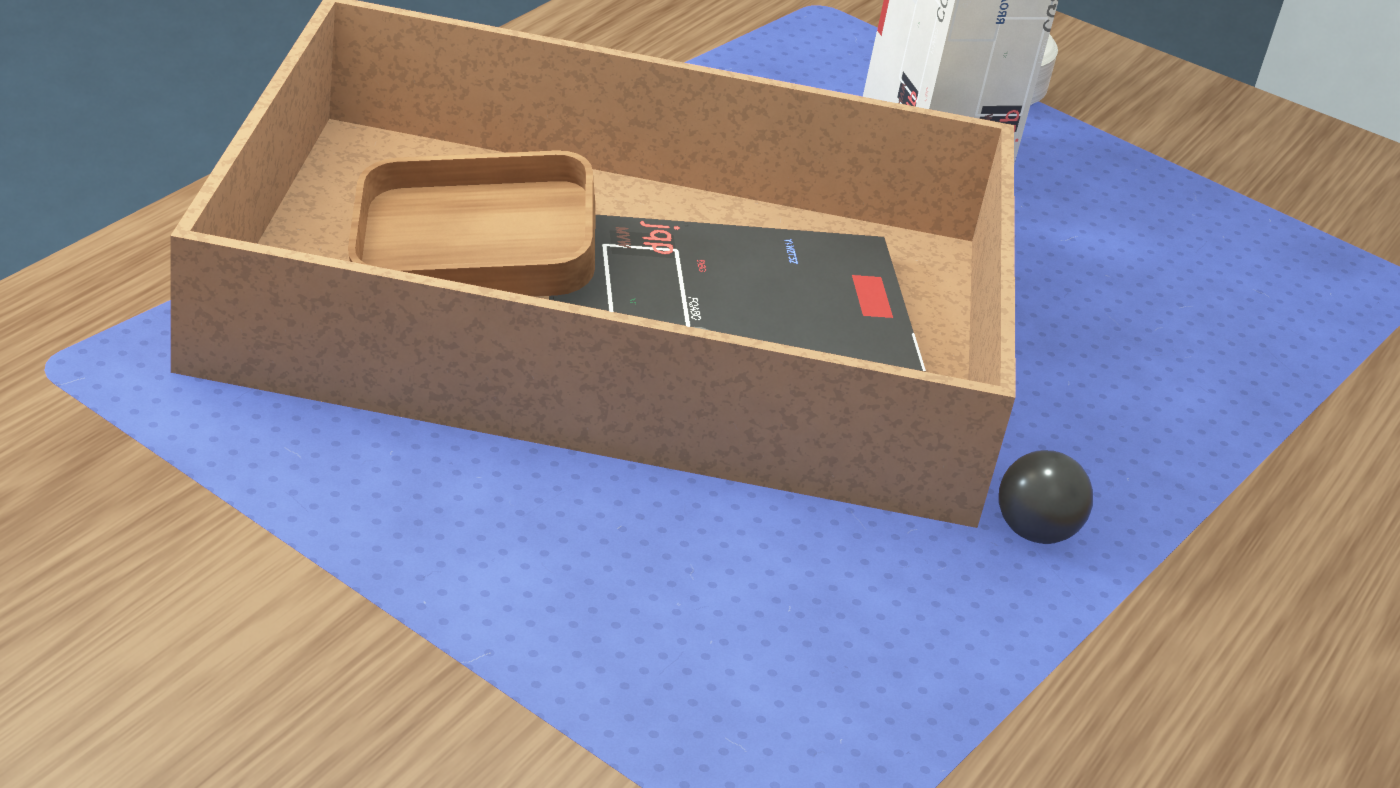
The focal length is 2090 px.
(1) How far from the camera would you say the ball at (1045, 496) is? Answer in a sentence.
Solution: The camera is 933 mm from the ball at (1045, 496).
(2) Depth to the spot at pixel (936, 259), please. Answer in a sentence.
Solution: That's 1147 mm.
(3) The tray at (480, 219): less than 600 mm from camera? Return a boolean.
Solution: false
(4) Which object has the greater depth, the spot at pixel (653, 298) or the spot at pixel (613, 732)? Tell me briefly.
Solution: Farther: the spot at pixel (653, 298)
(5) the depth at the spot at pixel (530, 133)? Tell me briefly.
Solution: 1163 mm.
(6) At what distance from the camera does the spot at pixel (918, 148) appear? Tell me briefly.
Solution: Roughly 1140 mm from the viewpoint.
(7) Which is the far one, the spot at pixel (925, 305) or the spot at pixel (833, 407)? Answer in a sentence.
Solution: The spot at pixel (925, 305) is the farther one.
